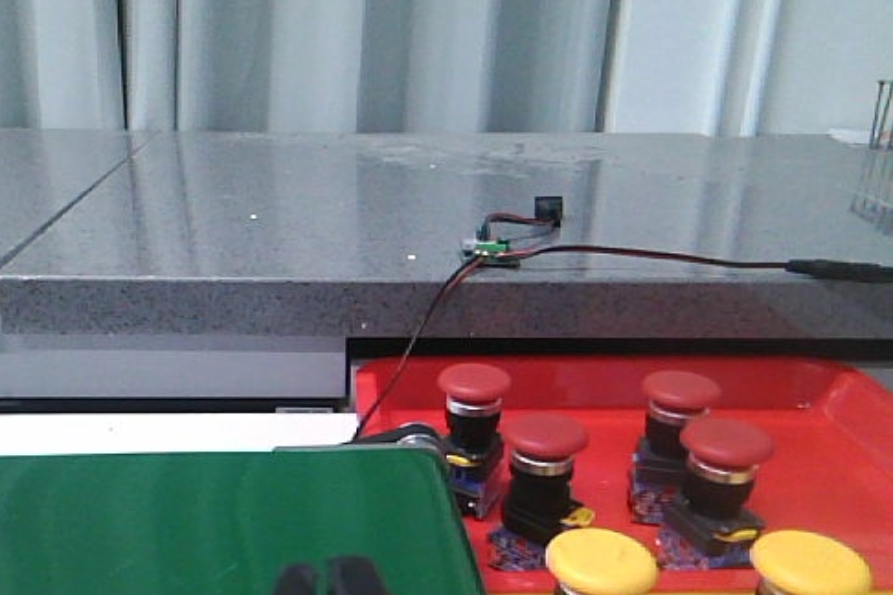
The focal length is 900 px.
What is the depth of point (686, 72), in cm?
113.6
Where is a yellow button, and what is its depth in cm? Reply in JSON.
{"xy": [811, 566], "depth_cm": 32.0}
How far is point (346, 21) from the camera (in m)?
1.114
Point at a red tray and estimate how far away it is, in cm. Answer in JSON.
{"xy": [838, 474], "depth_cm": 52.7}
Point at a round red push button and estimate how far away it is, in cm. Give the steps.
Pixel: (467, 382)
Endpoints: (438, 382), (509, 382)
Span in the image = 509 - 438 = 71 px
True span ≈ 3.6 cm
Depth = focal length · true span / span in the image = 900 · 3.6 / 71 = 45.6 cm
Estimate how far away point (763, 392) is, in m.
0.597
